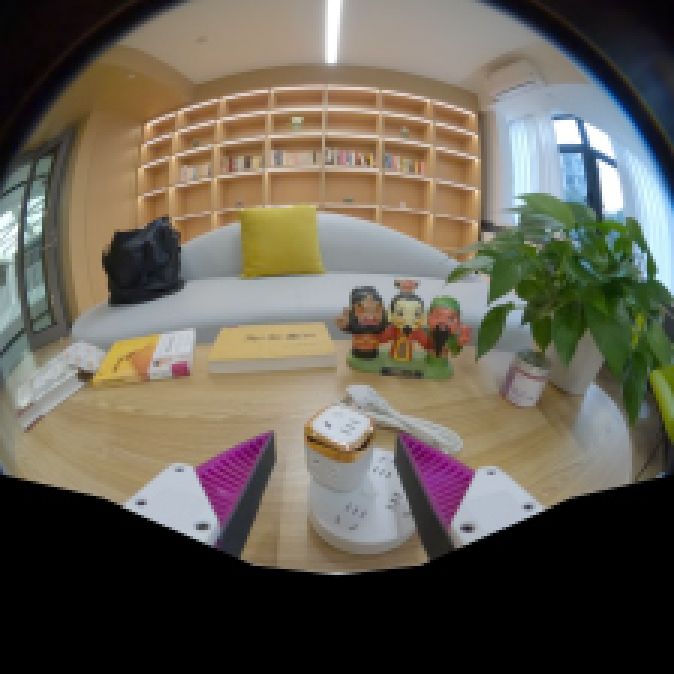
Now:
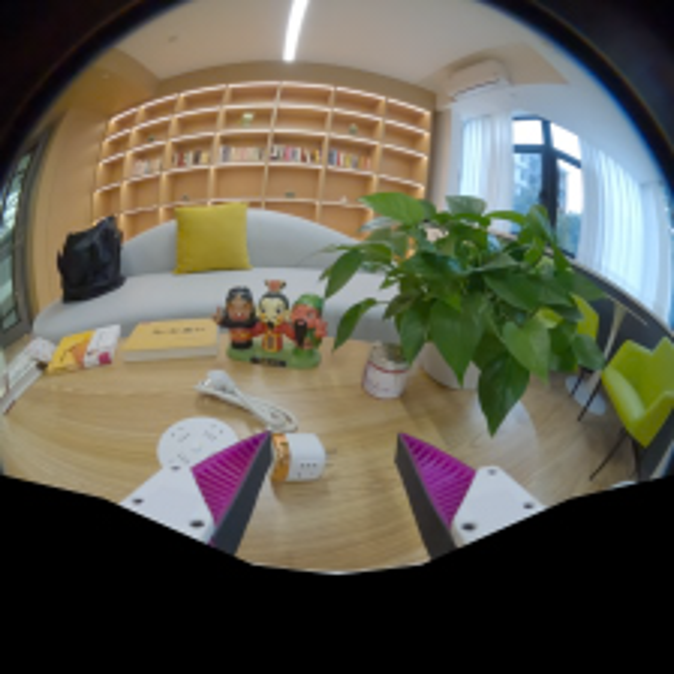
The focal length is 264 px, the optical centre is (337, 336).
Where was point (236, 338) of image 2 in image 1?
[361, 345]
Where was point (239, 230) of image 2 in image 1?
[310, 232]
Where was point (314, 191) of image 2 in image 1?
[373, 196]
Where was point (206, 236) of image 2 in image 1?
[275, 238]
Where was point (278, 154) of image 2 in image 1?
[332, 159]
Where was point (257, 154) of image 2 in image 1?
[311, 159]
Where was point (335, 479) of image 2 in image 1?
hidden
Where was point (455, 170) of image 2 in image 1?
[507, 172]
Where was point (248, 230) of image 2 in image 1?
[319, 233]
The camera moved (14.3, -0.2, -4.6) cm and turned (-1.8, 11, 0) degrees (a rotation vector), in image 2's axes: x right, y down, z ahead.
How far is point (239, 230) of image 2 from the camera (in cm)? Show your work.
In image 1: (310, 232)
Lens distortion: too large to triangulate
Depth by eye ≈ 120.0 cm
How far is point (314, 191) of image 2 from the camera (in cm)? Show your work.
In image 1: (373, 196)
Lens distortion: too large to triangulate
Depth by eye ≈ 248.4 cm
